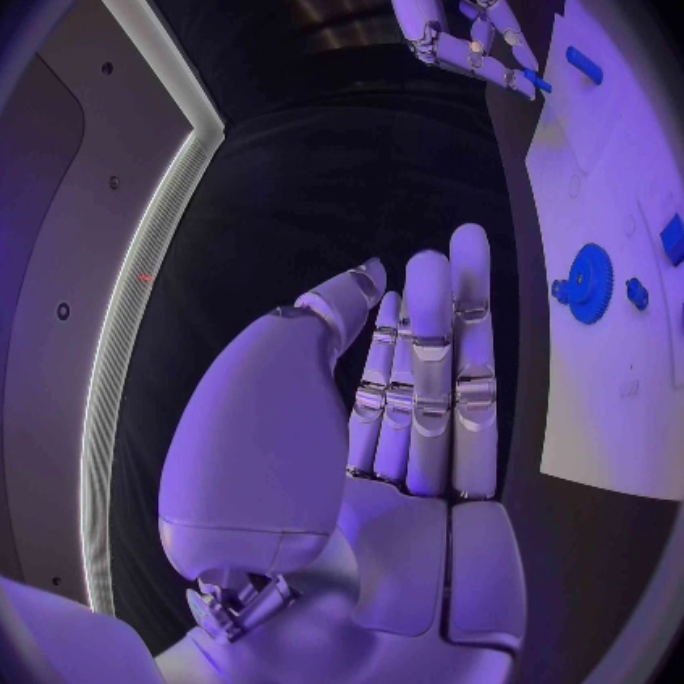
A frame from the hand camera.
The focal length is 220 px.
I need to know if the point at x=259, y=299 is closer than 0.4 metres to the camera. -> no
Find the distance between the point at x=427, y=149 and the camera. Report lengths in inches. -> approximately 27.8 inches
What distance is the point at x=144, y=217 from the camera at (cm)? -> approximately 96.8 centimetres
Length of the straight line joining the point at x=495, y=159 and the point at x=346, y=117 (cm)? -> approximately 73.1 centimetres
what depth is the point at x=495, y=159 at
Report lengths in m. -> approximately 0.607 metres
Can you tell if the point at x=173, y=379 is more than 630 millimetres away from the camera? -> yes
